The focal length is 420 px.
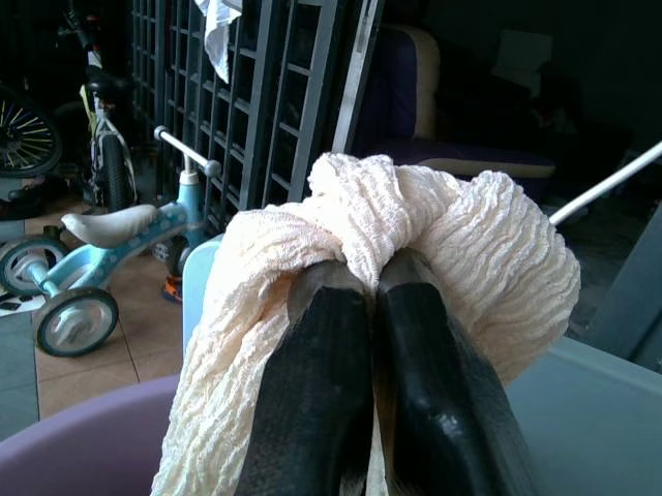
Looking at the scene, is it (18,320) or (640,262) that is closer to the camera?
(640,262)

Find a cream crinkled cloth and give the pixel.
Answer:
[414,237]

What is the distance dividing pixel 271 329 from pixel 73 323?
1086mm

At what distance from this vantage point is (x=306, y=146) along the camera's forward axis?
976 mm

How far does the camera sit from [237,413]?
0.285 ft

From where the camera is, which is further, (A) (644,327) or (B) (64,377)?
(B) (64,377)

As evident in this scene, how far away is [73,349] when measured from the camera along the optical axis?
100.3cm

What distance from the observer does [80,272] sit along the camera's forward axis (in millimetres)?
1139

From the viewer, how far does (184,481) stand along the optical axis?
87mm

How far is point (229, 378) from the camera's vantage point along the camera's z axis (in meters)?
0.090

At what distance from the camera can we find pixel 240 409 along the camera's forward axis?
0.087m

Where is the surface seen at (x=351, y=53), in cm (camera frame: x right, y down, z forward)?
(5.1, -47.4, 103.7)

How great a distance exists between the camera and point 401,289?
0.234 ft

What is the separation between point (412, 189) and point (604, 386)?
24.2 cm

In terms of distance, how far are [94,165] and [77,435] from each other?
4.565ft

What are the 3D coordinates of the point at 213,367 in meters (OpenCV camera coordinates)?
(-0.026, 0.027, 0.093)

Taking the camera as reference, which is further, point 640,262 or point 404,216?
point 640,262

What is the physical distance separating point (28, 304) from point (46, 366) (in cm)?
25.1
